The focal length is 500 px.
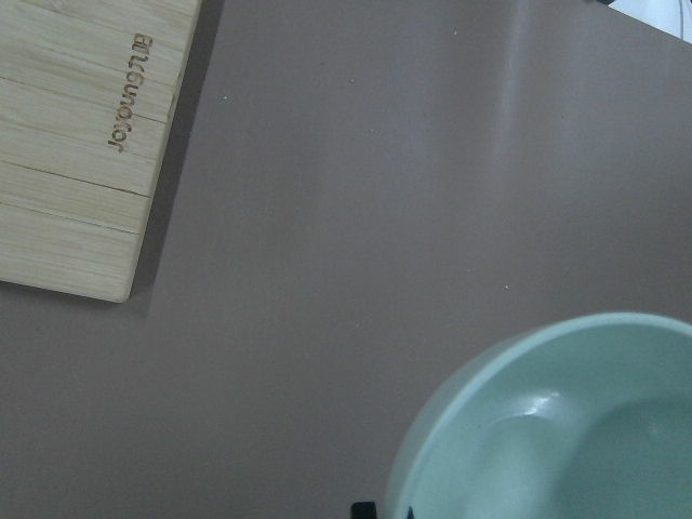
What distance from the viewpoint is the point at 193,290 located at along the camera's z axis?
31.5cm

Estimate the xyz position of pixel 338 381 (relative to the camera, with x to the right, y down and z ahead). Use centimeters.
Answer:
(-0.5, 8.0, 33.9)

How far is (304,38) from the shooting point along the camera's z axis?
0.335 meters

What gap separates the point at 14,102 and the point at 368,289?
9.29 inches

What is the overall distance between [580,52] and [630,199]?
0.124 meters

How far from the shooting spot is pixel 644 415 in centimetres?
19.0

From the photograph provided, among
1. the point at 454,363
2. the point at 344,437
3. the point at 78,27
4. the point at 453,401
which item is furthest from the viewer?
the point at 454,363

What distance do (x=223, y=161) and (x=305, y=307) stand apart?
108mm

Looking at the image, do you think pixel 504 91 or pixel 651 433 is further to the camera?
pixel 504 91

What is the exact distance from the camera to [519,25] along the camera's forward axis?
0.379m

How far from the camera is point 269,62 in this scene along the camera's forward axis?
1.078ft

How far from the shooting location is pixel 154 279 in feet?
1.013

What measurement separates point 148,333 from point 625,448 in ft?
0.843

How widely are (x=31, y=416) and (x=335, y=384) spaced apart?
0.596 feet

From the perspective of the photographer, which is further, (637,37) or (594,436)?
(637,37)

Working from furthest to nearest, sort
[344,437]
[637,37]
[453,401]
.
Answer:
[637,37], [344,437], [453,401]

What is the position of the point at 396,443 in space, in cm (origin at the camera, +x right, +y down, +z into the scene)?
(3.5, 12.6, 35.0)

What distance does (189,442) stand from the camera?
0.313m

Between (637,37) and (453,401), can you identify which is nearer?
(453,401)

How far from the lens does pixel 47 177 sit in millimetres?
281

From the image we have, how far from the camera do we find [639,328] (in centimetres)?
18.3

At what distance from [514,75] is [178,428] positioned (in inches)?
13.44

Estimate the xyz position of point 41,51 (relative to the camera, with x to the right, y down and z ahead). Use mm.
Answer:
(-171, -119, 281)
